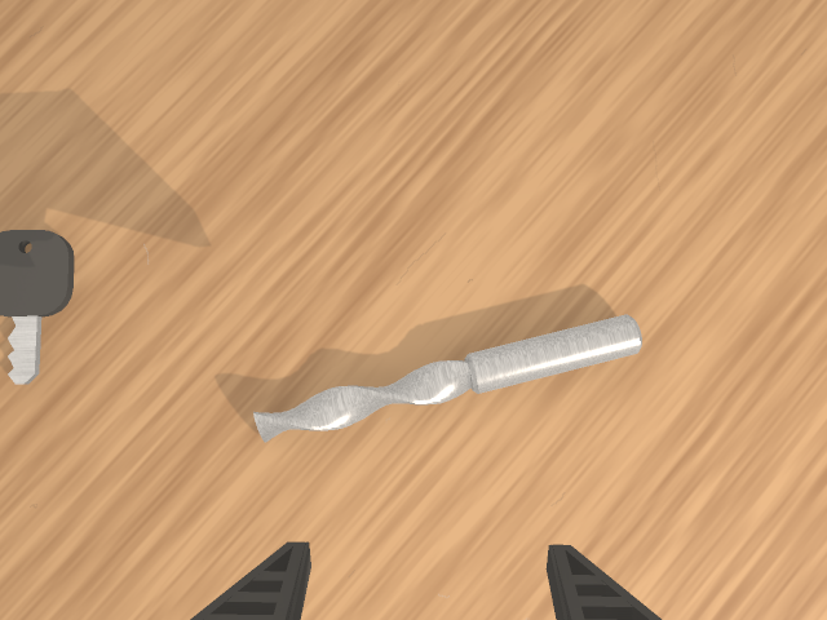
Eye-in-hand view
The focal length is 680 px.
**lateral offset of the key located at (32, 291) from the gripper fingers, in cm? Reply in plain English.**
The left-right offset of the key located at (32, 291) with respect to the end effector is 12.1 centimetres left.

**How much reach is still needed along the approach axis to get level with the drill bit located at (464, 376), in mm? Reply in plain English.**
Along where the gripper points, the separation between its tips and the drill bit located at (464, 376) is 71 millimetres.

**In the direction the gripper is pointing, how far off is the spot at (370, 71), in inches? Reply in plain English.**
Along where the gripper points, the separation between its tips and the spot at (370, 71) is 5.2 inches.

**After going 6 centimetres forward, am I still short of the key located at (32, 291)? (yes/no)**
yes

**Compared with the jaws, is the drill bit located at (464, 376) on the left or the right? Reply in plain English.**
With respect to the fingers, the drill bit located at (464, 376) is located on the right.

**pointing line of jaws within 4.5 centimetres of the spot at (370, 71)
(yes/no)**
no

